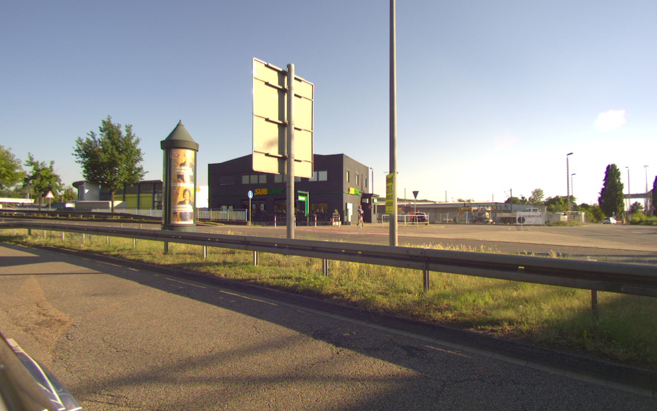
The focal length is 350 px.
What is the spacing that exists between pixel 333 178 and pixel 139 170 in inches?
784

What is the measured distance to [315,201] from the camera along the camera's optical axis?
37.9 metres

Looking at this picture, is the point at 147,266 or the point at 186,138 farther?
the point at 186,138

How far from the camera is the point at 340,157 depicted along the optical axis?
122 feet

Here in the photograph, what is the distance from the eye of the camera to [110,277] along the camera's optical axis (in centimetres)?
779

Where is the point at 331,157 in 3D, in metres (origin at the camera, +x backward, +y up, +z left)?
(-37.37, 4.99, -0.37)

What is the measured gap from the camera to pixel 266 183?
40298 mm

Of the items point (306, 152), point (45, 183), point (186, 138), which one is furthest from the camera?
point (45, 183)

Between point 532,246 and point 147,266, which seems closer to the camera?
point 147,266

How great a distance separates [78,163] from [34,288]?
109 feet

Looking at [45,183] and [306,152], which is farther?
[45,183]

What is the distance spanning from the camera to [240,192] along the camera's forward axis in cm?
4175

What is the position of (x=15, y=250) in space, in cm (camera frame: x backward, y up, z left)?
(-1287, -164, 1168)

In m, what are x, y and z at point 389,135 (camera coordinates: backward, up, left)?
(-8.30, 1.61, -1.46)

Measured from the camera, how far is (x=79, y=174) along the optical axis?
34.2 m

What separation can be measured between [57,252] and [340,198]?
27134 mm

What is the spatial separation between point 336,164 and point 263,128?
90.7 feet

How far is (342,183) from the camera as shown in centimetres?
3685

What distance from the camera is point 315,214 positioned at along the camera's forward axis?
34.6 m

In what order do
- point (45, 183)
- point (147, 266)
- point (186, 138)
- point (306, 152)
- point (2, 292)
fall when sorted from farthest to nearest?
point (45, 183) → point (186, 138) → point (306, 152) → point (147, 266) → point (2, 292)

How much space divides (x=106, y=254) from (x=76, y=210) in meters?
38.9

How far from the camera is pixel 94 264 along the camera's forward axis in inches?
379

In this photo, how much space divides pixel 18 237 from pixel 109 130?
796 inches
